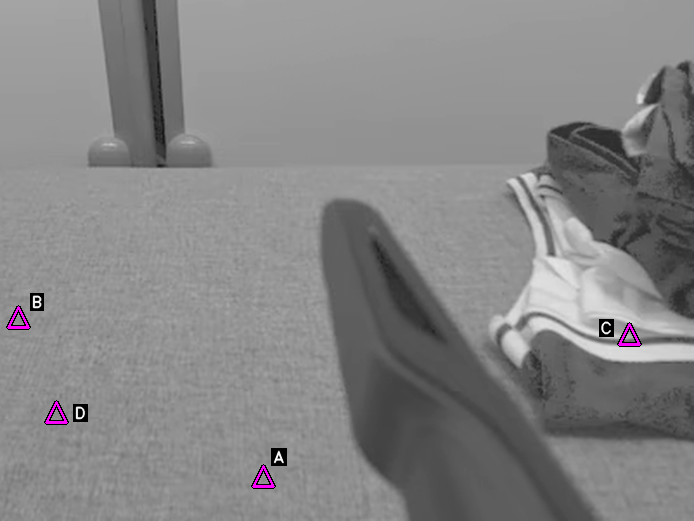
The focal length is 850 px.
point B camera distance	313mm.
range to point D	273mm.
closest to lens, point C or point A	Point A.
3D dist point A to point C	136mm.
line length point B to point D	58mm.
